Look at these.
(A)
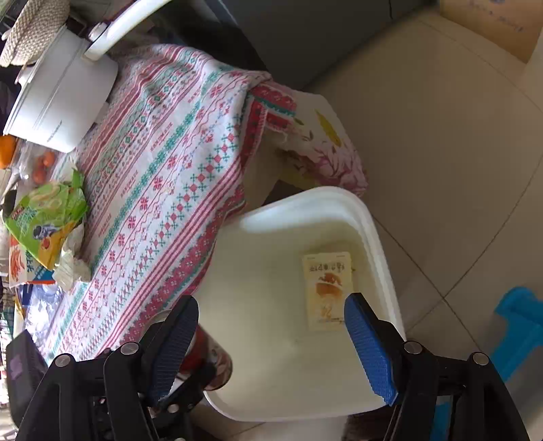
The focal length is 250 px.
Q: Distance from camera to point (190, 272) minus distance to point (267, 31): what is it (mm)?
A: -97 millimeters
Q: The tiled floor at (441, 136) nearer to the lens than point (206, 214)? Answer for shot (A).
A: No
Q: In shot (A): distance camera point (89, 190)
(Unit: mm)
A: 322 millimeters
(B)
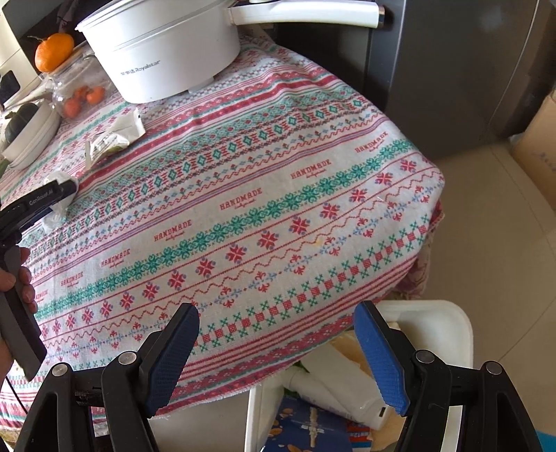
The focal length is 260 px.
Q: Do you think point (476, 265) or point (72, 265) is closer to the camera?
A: Point (72, 265)
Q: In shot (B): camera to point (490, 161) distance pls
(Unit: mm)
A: 621 millimeters
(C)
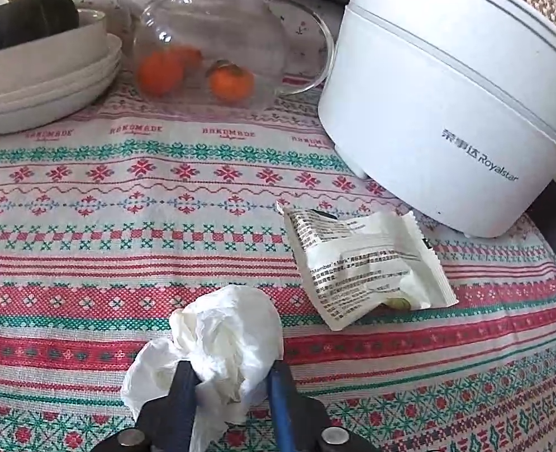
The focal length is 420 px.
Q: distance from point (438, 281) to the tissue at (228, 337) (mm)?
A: 147 millimeters
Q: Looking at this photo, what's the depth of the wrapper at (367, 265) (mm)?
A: 177 millimeters
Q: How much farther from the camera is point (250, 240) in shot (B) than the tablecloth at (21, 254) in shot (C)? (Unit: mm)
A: 70 millimeters
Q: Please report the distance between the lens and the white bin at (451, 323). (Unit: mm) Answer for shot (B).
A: 225 millimeters
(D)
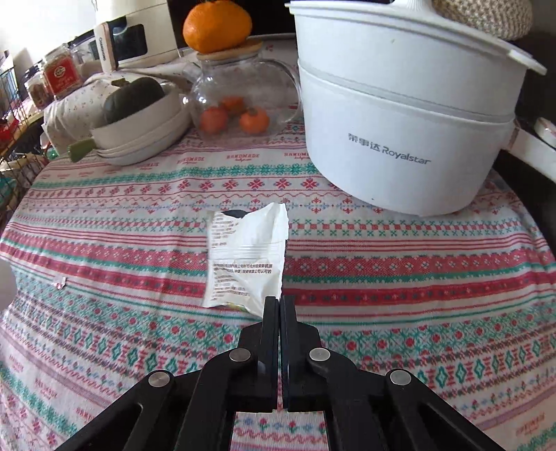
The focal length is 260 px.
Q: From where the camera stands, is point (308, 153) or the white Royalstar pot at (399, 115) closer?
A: The white Royalstar pot at (399, 115)
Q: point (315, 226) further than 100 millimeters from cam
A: Yes
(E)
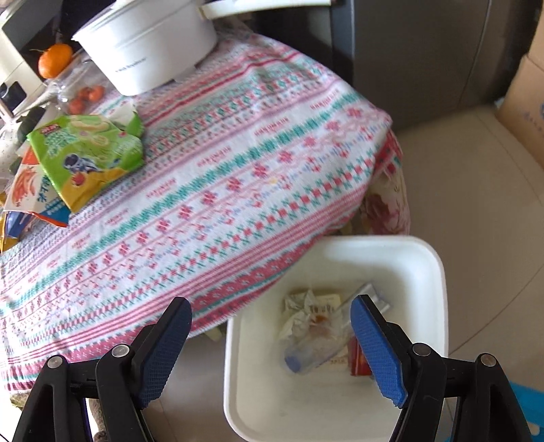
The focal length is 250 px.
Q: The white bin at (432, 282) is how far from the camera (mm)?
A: 231 millimeters
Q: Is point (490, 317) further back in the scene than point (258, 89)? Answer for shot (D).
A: No
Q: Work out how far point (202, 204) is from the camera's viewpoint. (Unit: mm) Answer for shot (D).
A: 263 millimeters
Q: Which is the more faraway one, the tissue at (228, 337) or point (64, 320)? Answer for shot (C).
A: Point (64, 320)
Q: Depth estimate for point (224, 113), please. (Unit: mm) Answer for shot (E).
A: 291 millimeters
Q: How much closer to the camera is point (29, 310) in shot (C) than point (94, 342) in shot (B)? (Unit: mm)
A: 61 millimeters
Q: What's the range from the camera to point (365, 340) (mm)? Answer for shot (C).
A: 167 millimeters
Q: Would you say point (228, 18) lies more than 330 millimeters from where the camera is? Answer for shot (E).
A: Yes
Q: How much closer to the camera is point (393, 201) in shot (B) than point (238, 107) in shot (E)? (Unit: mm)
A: 89 millimeters
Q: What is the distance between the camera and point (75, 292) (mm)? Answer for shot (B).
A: 212 millimeters
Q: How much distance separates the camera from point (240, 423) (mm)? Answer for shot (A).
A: 494 millimeters
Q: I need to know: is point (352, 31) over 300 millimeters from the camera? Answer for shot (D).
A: No
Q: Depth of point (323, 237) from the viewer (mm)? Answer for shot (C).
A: 181 millimeters
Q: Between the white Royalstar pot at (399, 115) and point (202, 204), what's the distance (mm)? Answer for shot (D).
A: 204 millimeters
